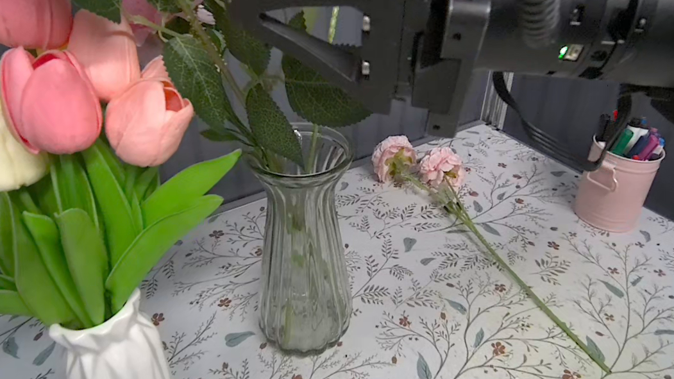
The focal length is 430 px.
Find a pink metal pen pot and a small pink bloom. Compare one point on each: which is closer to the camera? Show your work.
Pink metal pen pot: pixel (613, 190), depth ~ 61.8 cm
Small pink bloom: pixel (52, 112), depth ~ 18.3 cm
Compare the depths: 18.3 < 61.8
Closer: small pink bloom
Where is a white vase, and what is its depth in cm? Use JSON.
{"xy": [117, 366], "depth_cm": 27.4}
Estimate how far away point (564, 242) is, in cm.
62.4
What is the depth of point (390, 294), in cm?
53.2
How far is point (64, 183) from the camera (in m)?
0.219
